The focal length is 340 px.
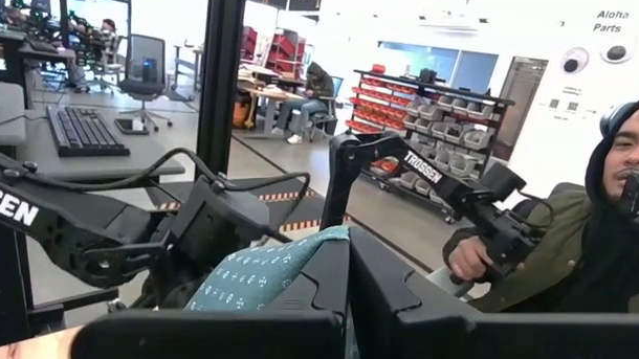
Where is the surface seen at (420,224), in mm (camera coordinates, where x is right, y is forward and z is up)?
(907, 3037, -404)

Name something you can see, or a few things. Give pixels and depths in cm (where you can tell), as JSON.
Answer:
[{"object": "fabric", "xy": [260, 275], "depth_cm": 10.8}, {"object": "person", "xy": [599, 234]}]

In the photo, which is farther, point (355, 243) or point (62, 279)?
point (62, 279)

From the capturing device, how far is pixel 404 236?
109.01 inches

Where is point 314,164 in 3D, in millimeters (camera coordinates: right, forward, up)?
(-53, 3931, 169)

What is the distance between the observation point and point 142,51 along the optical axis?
11.920 ft

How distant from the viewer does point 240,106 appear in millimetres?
4604

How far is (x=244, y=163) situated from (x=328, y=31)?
8.857 feet

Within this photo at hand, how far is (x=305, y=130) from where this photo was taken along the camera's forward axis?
15.967ft

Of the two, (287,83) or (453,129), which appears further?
(287,83)

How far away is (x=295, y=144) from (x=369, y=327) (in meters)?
4.61

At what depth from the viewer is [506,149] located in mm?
3108

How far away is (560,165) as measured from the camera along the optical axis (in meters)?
2.37

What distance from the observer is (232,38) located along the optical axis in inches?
16.03

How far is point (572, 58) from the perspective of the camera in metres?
2.32

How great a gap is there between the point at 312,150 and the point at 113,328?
14.730 ft

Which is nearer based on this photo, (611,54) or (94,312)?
(94,312)

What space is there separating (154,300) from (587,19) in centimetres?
297.5
